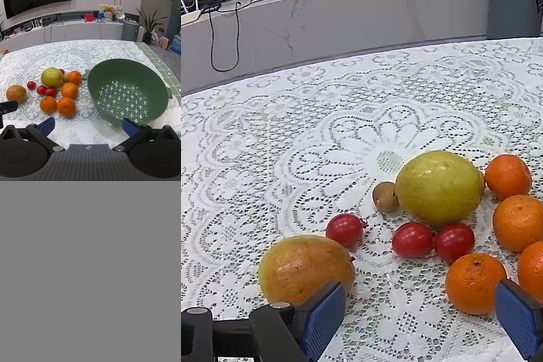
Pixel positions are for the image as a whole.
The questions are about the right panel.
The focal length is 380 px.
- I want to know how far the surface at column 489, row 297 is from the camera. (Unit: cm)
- roughly 23.8 cm
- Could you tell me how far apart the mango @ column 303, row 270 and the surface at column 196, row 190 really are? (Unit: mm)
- roughly 227 mm
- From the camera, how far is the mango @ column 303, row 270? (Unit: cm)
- roughly 24.3 cm
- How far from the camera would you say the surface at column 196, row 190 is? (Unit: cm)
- roughly 40.5 cm
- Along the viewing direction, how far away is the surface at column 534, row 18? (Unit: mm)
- roughly 1400 mm
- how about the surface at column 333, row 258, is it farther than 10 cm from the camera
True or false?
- true
